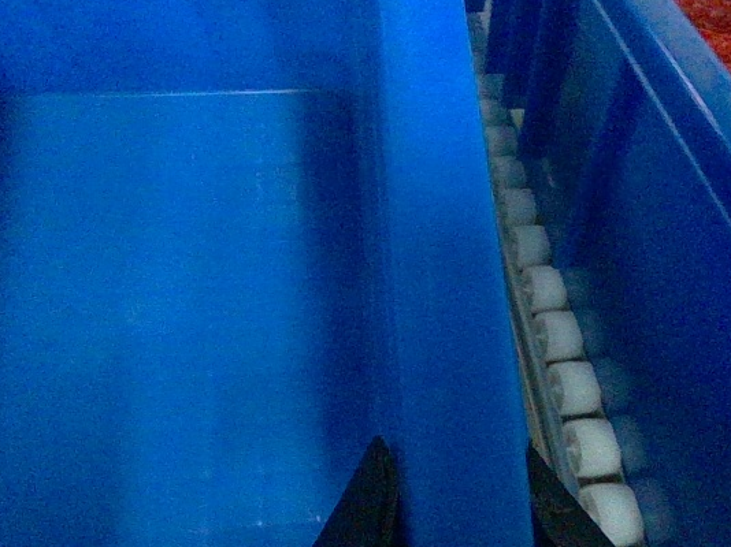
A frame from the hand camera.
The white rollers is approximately 2.8cm in width.
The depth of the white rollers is 29.9cm.
